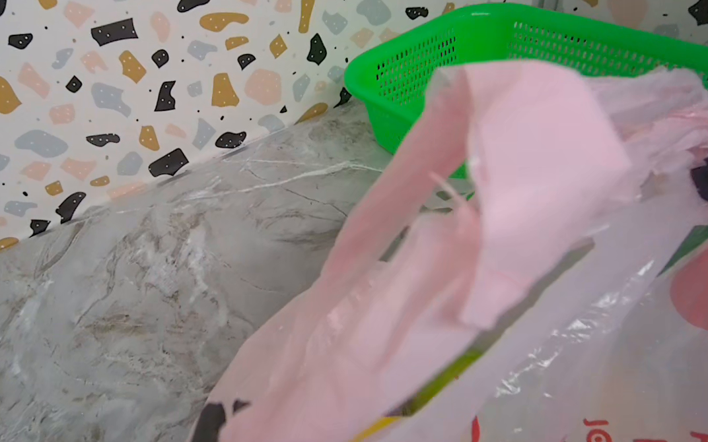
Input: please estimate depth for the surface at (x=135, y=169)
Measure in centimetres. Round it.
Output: It's 58 cm away.
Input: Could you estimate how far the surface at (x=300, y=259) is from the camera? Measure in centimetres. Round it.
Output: About 48 cm.
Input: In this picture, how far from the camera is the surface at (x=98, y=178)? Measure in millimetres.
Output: I'd say 554 mm.
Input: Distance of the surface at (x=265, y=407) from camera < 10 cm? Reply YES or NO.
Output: YES.
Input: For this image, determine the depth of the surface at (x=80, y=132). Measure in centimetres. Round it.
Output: It's roughly 51 cm from the lens.
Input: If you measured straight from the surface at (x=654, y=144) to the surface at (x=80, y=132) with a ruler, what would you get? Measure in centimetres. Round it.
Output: Around 56 cm.
